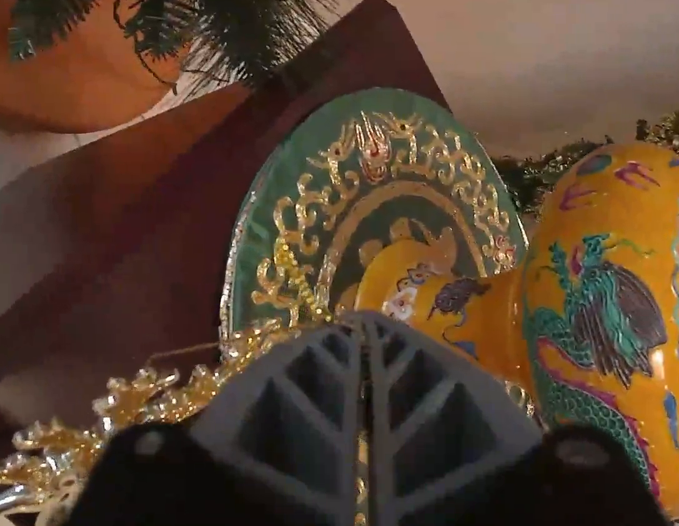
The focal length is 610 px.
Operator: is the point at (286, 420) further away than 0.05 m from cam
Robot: Yep.
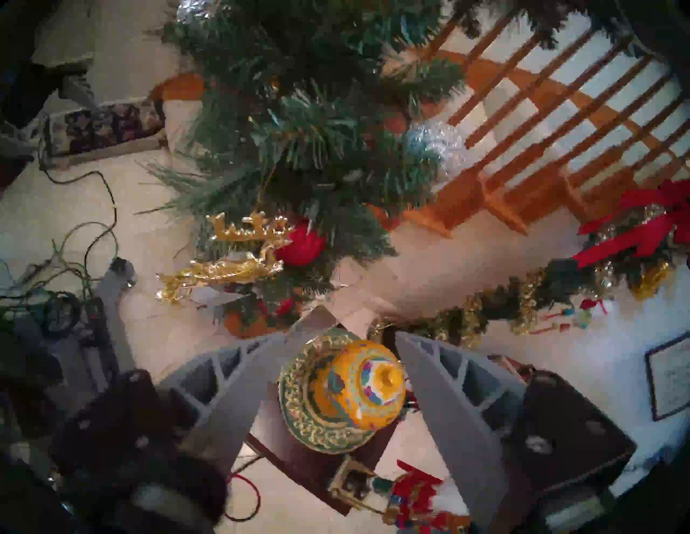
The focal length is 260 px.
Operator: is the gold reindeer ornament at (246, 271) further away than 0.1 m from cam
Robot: Yep.
